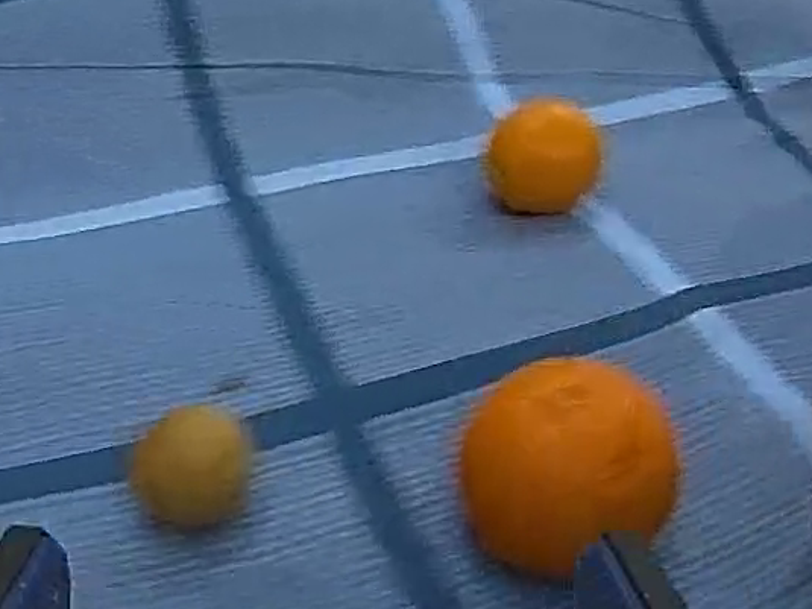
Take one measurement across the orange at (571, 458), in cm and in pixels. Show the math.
Actual span ≈ 4.6 cm
Edge pixels: (466, 513), (666, 410)
Span in pixels = √((666 - 466)² + (513 - 410)²) = 225 px
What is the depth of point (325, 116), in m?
0.329
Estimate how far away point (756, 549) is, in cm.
18.6
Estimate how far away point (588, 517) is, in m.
0.171
